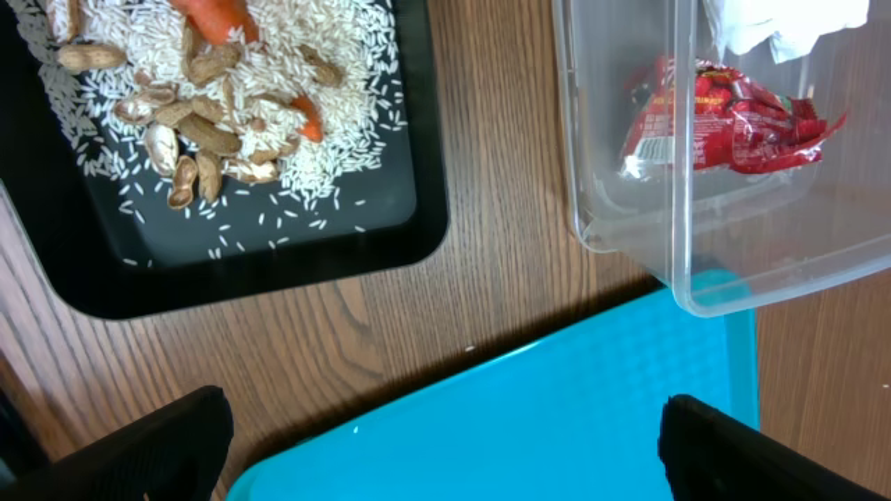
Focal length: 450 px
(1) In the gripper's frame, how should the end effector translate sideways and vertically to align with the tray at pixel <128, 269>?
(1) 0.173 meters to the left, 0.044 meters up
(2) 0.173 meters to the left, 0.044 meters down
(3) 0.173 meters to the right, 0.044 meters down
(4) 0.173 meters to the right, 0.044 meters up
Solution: 2
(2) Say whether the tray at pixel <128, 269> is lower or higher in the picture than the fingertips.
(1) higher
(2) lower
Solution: 1
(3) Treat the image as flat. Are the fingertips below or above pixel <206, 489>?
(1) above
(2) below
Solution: 1
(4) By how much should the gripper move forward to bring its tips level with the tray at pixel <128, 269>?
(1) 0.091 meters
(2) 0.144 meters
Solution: 2
